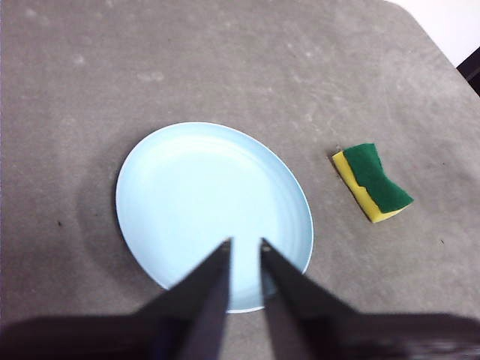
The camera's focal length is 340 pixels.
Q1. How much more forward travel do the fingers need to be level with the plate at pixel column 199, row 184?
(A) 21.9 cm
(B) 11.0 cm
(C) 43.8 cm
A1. (A) 21.9 cm

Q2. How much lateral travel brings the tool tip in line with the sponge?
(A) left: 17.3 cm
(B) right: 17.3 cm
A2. (B) right: 17.3 cm

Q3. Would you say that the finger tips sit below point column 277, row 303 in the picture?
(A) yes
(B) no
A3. (B) no

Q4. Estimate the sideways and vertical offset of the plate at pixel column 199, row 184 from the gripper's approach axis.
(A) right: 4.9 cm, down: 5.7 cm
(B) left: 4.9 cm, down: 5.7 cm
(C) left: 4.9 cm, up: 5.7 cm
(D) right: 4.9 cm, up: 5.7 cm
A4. (B) left: 4.9 cm, down: 5.7 cm

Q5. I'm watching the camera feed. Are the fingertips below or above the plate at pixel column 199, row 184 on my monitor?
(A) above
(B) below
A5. (B) below

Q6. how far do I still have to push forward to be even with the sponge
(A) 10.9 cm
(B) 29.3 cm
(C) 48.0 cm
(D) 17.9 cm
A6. (B) 29.3 cm

